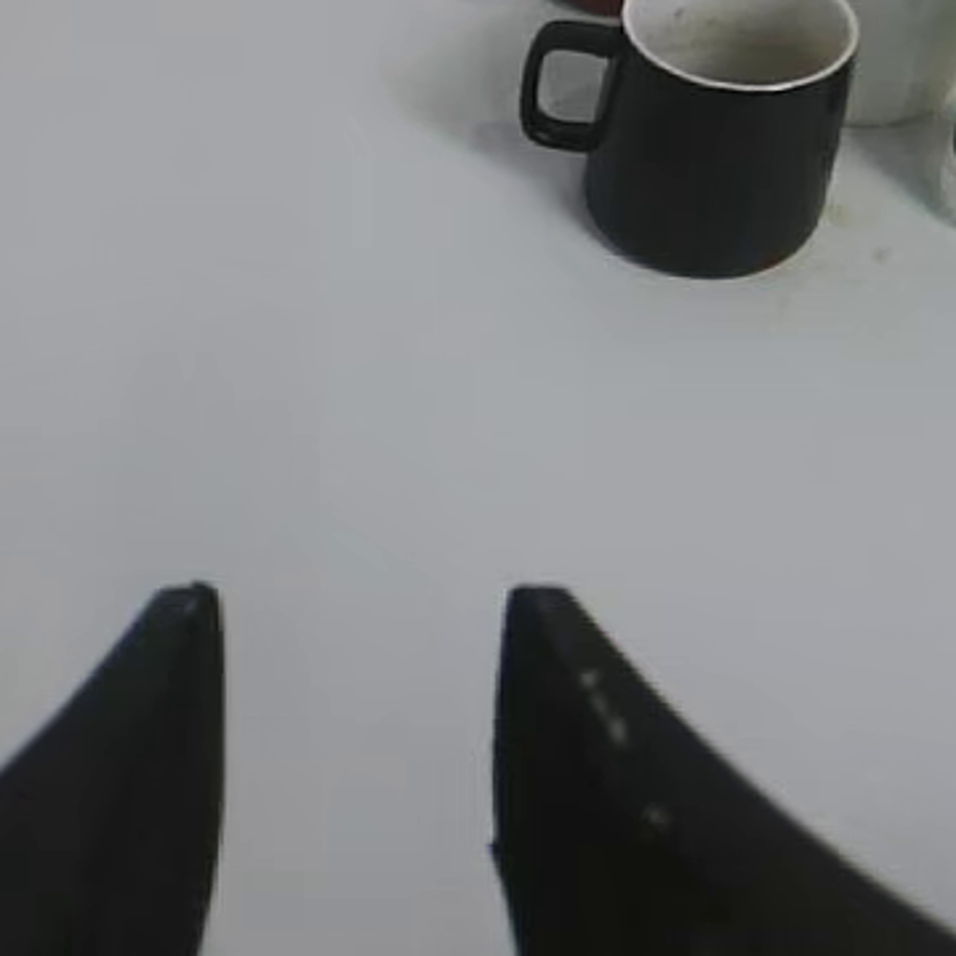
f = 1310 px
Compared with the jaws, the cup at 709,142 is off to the right.
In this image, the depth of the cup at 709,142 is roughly 44.7 centimeters.
